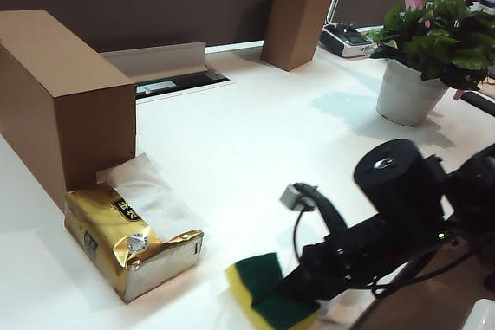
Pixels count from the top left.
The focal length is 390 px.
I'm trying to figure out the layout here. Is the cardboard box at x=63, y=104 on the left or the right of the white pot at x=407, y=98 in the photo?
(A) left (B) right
A
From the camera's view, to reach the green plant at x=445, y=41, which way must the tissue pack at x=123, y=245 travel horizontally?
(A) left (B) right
B
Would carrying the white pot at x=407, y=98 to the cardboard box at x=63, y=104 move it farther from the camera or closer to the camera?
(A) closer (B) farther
A
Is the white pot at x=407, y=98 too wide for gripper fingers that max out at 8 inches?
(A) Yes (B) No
B
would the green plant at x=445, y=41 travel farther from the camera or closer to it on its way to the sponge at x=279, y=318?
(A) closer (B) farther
A
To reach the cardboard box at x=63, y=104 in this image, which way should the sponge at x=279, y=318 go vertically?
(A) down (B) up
B
